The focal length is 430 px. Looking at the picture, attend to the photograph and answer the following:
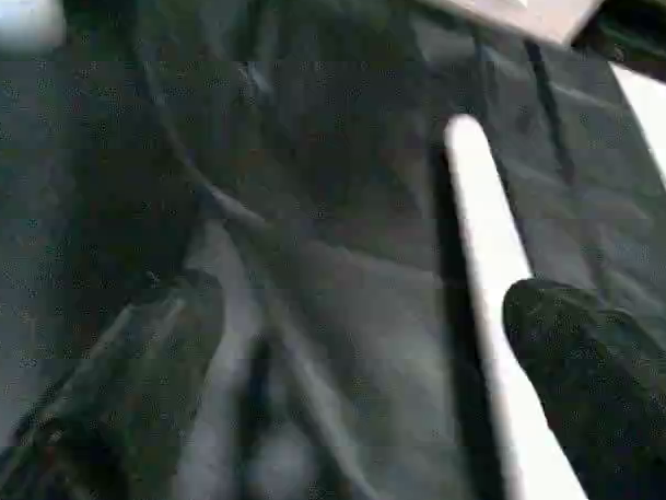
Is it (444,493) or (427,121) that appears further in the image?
(427,121)

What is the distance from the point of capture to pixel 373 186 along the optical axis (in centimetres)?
27.7

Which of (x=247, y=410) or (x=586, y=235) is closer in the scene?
(x=247, y=410)

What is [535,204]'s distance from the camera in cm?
31.8

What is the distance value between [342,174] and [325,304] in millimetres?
93

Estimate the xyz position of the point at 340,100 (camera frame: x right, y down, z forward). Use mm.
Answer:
(5, -108, 313)

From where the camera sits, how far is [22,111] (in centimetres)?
23.2

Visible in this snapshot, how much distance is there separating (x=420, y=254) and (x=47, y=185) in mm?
203

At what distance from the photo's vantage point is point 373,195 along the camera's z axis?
0.273 meters

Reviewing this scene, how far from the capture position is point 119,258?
20.5 centimetres

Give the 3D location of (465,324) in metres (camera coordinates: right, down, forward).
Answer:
(0.075, 0.043, 0.243)

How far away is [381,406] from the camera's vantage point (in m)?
0.204

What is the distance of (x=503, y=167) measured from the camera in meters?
0.330

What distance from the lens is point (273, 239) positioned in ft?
0.771

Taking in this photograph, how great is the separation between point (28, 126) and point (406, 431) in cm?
24.9

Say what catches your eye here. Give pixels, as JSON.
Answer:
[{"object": "loose leg", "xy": [490, 265]}]
